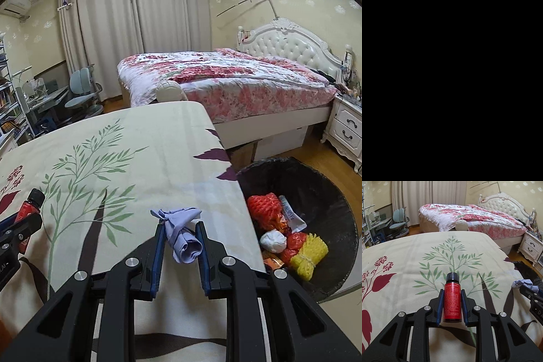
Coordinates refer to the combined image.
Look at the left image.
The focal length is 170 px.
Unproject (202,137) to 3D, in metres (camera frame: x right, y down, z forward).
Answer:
(0.032, -0.067, 0.253)

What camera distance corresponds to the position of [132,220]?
0.16 metres

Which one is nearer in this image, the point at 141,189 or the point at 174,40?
the point at 141,189

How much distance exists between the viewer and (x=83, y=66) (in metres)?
1.87

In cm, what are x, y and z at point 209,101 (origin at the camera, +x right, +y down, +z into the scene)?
(11.3, -32.1, 63.4)

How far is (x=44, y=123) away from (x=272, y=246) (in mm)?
2294

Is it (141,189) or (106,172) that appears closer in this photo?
(141,189)

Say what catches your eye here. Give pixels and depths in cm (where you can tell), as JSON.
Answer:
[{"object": "black trash bin", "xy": [325, 195], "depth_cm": 25.9}, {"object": "bed", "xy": [219, 75], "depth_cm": 62.9}, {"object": "white nightstand", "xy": [350, 131]}, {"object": "crumpled pale-purple glove", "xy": [182, 237], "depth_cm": 9.9}, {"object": "blue chair", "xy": [83, 86], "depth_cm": 185.7}]

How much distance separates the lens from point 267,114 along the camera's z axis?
2.663 feet

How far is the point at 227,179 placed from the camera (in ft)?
0.62

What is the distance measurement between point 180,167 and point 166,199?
5.0cm

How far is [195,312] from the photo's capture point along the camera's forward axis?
0.10m

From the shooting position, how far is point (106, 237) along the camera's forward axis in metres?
0.14

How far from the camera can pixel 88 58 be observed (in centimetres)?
181.9

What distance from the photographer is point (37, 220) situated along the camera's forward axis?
0.12 metres

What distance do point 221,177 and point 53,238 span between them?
0.20 metres

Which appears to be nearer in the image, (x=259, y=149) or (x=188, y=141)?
(x=188, y=141)

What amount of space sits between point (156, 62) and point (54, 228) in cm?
134.1
